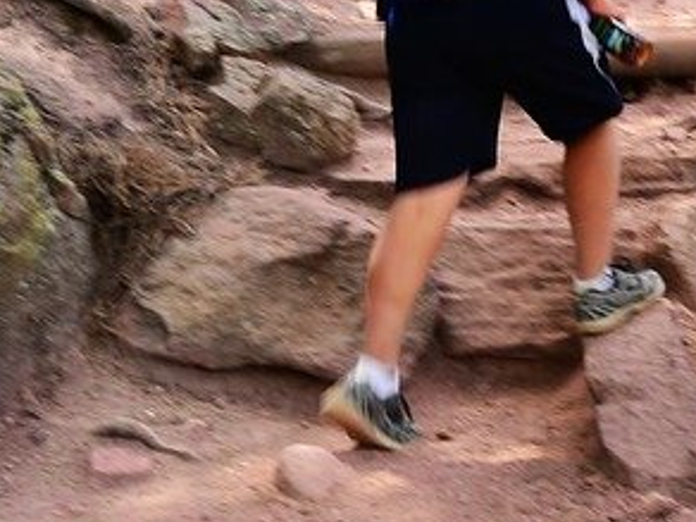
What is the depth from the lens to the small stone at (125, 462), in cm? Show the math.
Edges: (86, 459), (156, 465)
Real span across the view ~ 19.9 cm
Span in the image = sqrt((156 - 86)**2 + (465 - 459)**2) = 70 px
Focal length ~ 1280 px
Distance = focal length * real span / span in the image = 1280 * 19.9 / 70 = 363.9 cm
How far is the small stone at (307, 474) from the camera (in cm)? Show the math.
Edges: (274, 474), (349, 474)
Real span across the view ~ 20.8 cm
Span in the image = 349 - 274 = 75 px
Distance = focal length * real span / span in the image = 1280 * 20.8 / 75 = 355.0 cm
